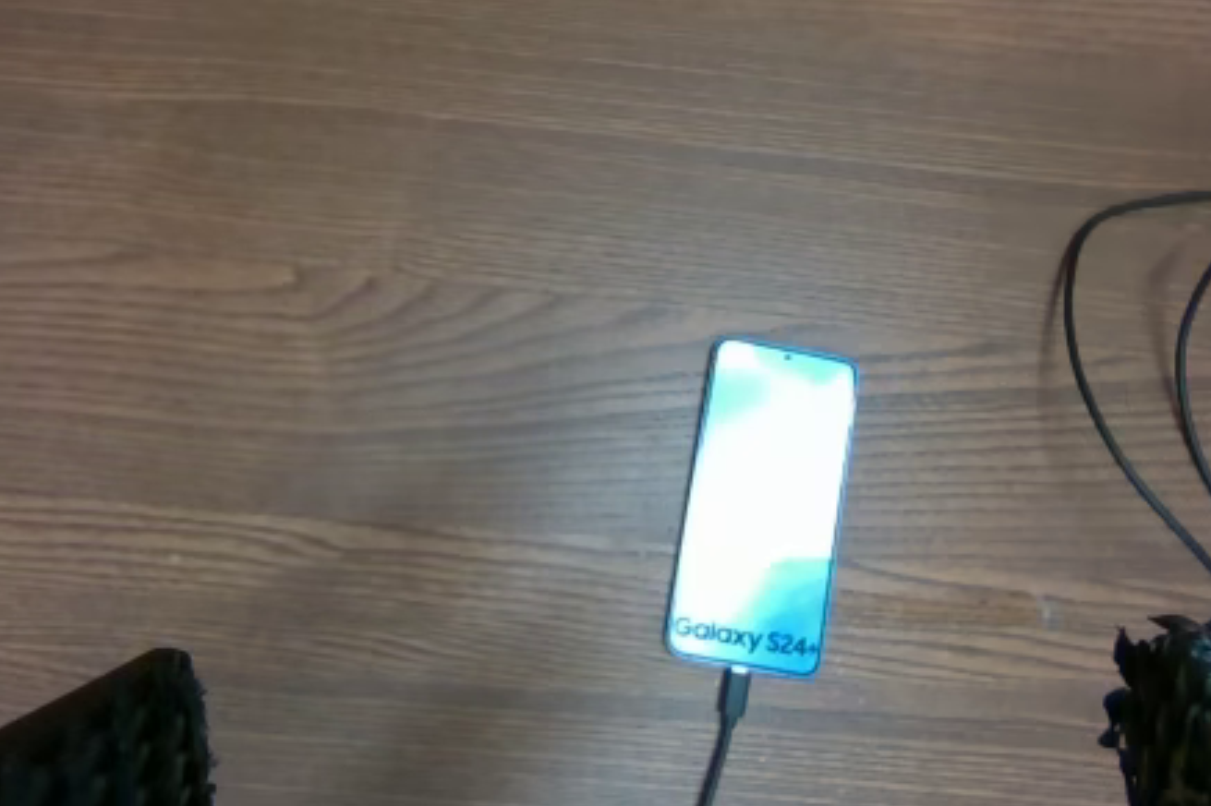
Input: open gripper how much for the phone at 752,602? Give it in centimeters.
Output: 7.5 cm.
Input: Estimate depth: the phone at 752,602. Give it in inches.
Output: 17.0 in.
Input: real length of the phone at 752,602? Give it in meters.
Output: 0.156 m.
